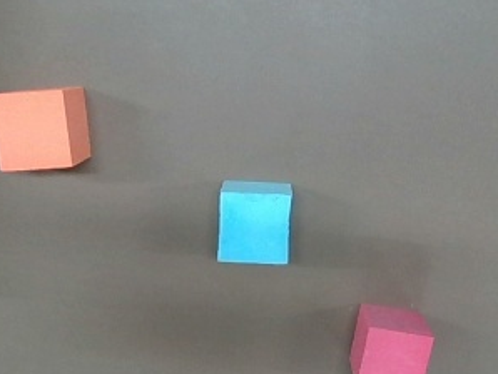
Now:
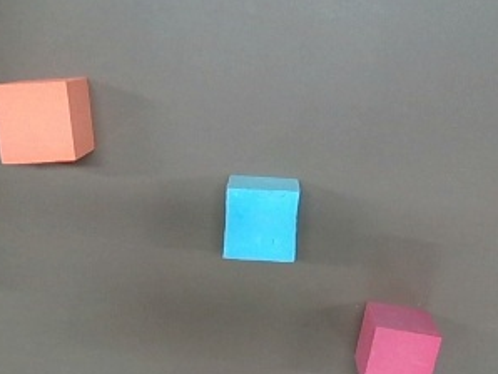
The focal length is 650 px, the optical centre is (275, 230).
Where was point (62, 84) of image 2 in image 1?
[59, 93]
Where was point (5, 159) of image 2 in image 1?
[4, 167]
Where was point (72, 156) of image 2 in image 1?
[69, 163]
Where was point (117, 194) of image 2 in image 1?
[114, 200]
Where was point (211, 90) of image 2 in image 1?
[204, 98]
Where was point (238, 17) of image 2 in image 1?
[229, 26]
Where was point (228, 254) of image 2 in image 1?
[222, 258]
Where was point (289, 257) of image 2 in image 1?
[283, 260]
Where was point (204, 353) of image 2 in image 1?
[201, 356]
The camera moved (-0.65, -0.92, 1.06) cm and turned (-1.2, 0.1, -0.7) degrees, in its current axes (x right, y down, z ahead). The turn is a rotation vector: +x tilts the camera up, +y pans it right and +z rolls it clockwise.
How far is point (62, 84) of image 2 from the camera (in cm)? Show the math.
Match in image 1: (59, 93)
Lens distortion: small
Corrected for the turn = (59, 93) rotated by (1.2, -0.1, 0.7) degrees = (59, 76)
Shift in y = 76 − 84 = -8 px, too small to triangulate
Depth ≈ 49.7 cm
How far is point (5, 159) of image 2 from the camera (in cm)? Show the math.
Match in image 1: (4, 167)
Lens distortion: small
Corrected for the turn = (4, 167) rotated by (1.2, -0.1, 0.7) degrees = (3, 150)
Shift in y = 150 − 159 = -9 px, too small to triangulate
Depth ≈ 51.0 cm
